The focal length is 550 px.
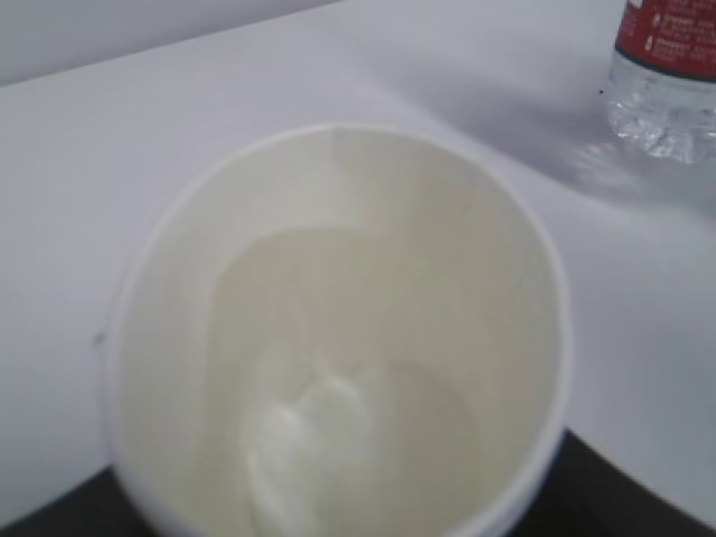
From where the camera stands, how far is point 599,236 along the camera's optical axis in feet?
0.728

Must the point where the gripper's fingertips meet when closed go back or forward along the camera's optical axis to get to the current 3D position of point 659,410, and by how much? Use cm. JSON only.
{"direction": "forward", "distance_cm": 4.6}

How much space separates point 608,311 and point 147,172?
19.6 centimetres

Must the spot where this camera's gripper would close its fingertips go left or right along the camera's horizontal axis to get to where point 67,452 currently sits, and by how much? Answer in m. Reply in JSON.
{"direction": "left", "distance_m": 0.081}

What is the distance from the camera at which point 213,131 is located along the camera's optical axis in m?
0.271

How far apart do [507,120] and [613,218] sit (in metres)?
0.083

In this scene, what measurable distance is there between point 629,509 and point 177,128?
0.254 metres

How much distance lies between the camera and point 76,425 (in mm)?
157

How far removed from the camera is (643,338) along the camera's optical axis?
0.186 meters

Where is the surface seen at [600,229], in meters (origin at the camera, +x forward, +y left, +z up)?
(0.225, -0.098, 0.008)

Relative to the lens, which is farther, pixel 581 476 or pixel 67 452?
pixel 67 452

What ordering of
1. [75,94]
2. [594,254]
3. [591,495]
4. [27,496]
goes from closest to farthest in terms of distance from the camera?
[591,495] → [27,496] → [594,254] → [75,94]

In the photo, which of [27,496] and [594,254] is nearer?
[27,496]

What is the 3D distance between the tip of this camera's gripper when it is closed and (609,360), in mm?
98

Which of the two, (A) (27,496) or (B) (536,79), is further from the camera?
(B) (536,79)

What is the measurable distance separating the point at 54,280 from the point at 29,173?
72mm

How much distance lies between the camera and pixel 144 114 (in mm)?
280

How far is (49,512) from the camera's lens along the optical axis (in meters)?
0.069

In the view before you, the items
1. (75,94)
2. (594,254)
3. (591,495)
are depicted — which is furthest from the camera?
(75,94)

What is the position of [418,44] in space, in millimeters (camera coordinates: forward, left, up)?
(350, -39, 130)

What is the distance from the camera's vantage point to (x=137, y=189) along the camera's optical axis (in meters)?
0.236

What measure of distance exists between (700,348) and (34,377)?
211 mm

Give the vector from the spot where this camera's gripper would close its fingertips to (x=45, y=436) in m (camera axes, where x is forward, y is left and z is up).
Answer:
(0.033, 0.089, -0.020)

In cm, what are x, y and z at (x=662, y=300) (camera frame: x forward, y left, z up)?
(19.8, -10.9, -1.8)

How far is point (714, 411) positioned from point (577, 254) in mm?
71

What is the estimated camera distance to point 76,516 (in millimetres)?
68

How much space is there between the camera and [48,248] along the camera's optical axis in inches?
8.18
